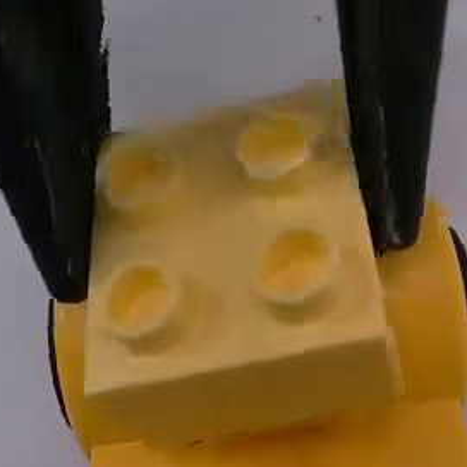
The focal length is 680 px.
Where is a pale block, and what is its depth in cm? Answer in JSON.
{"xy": [236, 273], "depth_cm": 7.2}
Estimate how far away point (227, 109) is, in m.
0.08
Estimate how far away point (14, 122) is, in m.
0.07
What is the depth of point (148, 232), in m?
0.08
